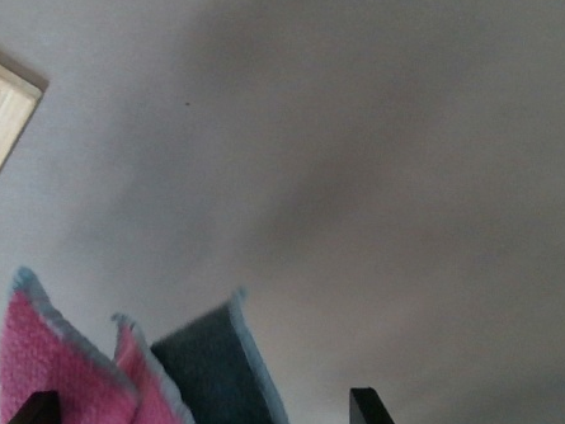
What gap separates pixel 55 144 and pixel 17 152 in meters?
0.033

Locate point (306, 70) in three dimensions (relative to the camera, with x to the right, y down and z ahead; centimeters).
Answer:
(1.6, -9.8, 34.6)

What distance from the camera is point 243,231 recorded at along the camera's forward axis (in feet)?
1.423

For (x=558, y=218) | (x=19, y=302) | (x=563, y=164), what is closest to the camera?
(x=19, y=302)

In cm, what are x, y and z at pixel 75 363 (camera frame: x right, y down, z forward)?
(-6.3, 4.6, 14.4)

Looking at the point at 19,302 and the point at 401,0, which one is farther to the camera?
the point at 401,0

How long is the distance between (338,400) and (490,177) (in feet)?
1.130

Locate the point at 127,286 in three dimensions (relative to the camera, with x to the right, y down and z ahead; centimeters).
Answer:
(-15.1, 7.2, 46.6)

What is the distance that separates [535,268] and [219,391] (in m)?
0.406

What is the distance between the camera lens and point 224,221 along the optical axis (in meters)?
0.425

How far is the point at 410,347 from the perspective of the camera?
552 mm

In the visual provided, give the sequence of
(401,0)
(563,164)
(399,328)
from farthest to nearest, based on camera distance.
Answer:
(399,328)
(563,164)
(401,0)

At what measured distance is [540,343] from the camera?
559 millimetres

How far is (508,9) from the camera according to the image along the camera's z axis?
331 millimetres

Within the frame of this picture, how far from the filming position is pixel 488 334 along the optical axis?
545 millimetres

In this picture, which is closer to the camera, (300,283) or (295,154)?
(295,154)

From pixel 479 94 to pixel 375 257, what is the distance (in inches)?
6.63

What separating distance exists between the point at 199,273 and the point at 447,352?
297 millimetres

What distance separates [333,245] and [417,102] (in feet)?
0.484

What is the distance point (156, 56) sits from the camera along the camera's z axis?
331 millimetres

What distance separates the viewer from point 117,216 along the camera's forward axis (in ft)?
1.353

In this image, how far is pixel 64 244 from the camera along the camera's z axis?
427 mm

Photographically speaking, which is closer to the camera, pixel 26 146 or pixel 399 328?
pixel 26 146
